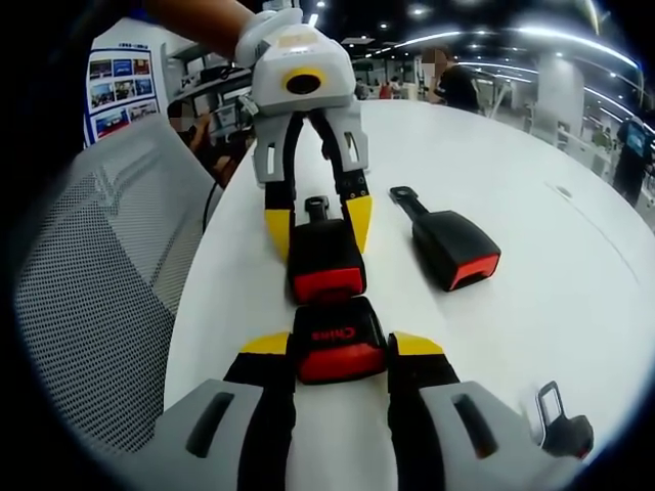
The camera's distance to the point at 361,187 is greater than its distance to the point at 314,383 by 7.1 centimeters.
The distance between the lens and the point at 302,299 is 14.1 centimeters.
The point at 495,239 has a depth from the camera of 17.7 centimeters.
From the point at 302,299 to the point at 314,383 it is 5.7 centimeters.
